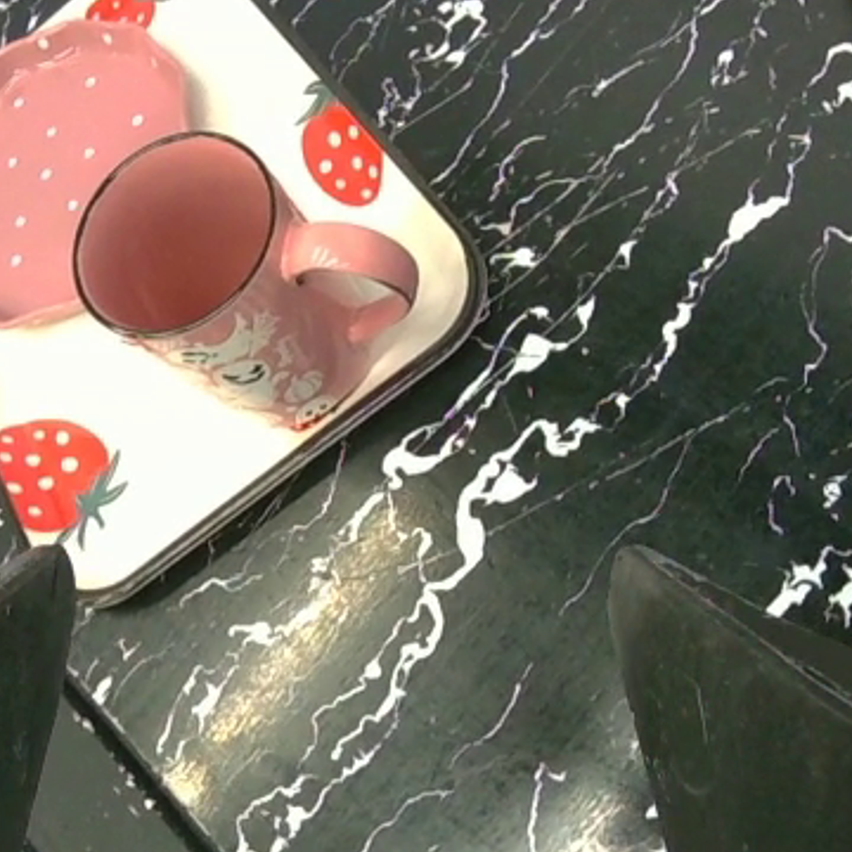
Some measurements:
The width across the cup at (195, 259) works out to 7.4 cm.
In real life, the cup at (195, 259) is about 13.7 cm long.
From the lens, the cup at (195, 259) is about 39.5 cm away.
